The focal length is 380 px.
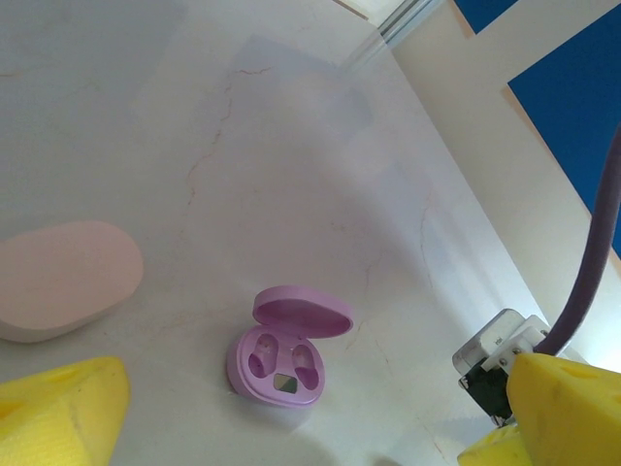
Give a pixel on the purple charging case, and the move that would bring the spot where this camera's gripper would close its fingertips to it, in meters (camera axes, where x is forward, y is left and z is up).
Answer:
[284, 351], offset (0.116, 0.016, -0.031)

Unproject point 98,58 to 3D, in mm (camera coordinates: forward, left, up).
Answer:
(240, 135, 110)

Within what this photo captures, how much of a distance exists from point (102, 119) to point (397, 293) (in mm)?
266

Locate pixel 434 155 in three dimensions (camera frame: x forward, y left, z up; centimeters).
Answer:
(61.0, -19.7, 12.2)

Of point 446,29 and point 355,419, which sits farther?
point 446,29

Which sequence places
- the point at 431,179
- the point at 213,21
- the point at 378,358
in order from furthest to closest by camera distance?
the point at 431,179, the point at 213,21, the point at 378,358

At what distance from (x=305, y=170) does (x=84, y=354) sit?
0.227 m

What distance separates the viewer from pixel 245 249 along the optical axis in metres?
0.250

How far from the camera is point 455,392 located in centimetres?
33.7

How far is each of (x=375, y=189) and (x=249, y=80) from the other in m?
0.170

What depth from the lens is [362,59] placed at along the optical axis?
589 mm

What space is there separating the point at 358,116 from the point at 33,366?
417mm

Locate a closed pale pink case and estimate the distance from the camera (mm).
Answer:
(64, 279), 145 mm

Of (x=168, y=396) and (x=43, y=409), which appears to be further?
(x=168, y=396)

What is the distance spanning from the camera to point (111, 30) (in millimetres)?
258

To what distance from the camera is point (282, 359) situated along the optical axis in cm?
20.6

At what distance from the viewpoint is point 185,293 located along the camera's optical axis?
206 millimetres

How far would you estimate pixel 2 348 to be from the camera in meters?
0.143

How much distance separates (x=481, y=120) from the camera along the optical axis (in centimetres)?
70.0
